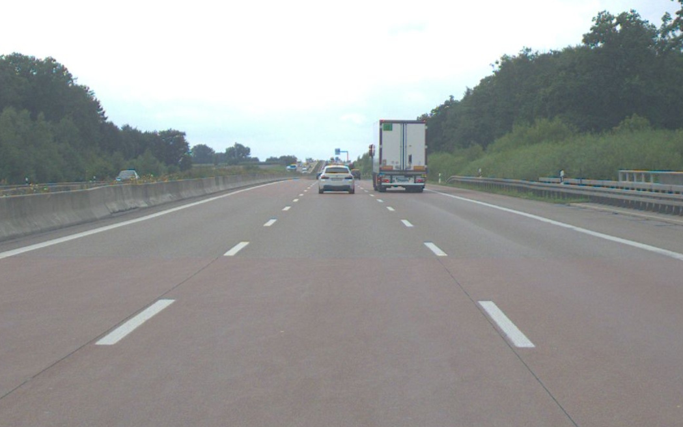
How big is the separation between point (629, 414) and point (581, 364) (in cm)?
331

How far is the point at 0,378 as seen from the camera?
15.7 m

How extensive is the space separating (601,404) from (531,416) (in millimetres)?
844

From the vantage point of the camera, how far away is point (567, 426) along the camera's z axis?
515 inches

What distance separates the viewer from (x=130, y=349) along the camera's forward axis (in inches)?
713

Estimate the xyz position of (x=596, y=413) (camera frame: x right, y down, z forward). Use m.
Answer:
(1.57, 1.23, 13.76)

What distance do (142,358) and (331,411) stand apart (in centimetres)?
388

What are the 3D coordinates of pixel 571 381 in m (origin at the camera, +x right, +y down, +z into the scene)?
(1.62, 1.17, 15.66)

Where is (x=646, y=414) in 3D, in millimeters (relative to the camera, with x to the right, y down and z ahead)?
(1872, 1227, 13700)

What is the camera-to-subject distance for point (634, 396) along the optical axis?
14687 mm

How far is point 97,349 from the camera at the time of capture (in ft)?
59.4

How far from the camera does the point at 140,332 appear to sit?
64.9 feet

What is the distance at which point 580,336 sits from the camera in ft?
64.4

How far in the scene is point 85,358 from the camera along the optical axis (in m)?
17.2

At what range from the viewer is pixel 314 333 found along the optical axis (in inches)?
784
